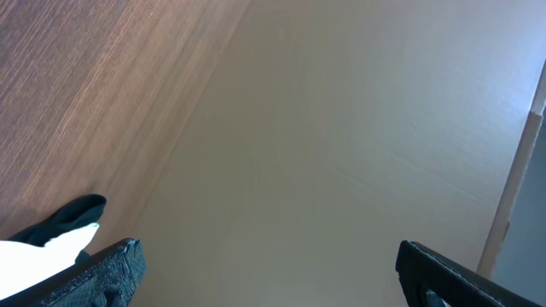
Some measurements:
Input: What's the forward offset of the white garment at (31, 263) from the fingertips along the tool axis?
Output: 0.098 m
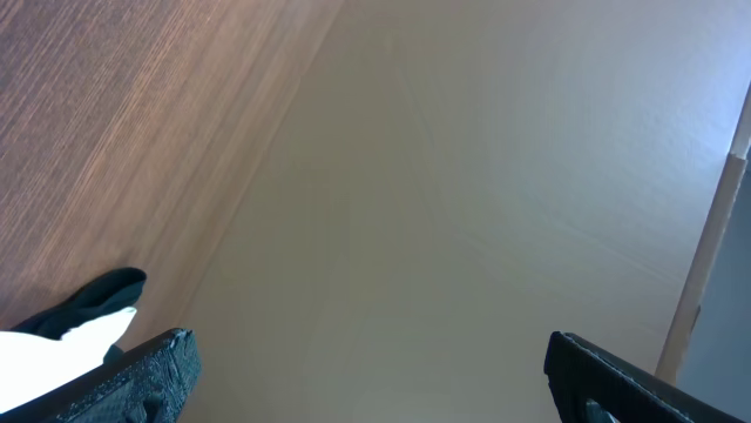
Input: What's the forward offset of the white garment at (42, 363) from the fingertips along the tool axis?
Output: 0.098 m
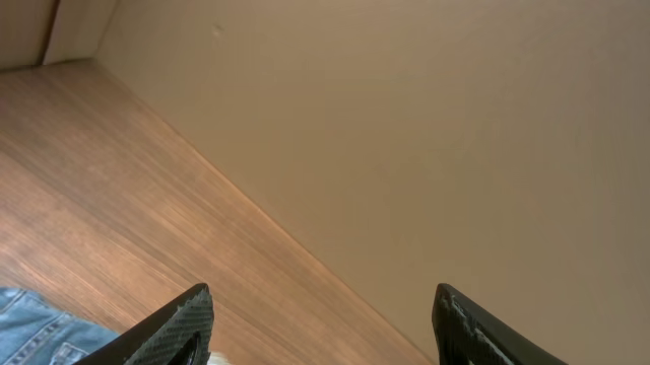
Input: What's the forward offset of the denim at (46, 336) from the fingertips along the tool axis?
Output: 0.186 m
